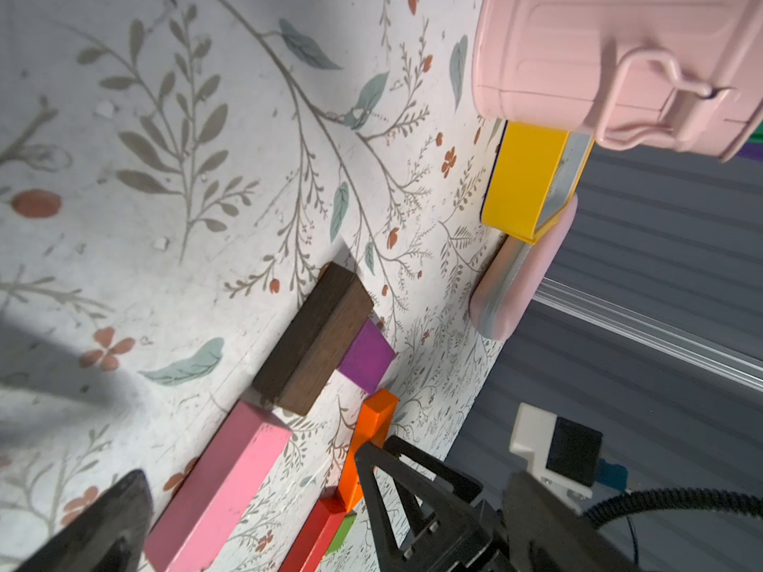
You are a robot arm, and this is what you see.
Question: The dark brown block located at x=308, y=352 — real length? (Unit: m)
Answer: About 0.058 m, I think.

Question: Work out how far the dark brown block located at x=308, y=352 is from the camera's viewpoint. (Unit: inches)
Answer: 5.7 in or so.

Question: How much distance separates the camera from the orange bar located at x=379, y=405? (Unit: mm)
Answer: 253 mm, roughly.

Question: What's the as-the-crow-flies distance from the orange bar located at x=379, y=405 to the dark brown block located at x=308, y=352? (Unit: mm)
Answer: I get 129 mm.

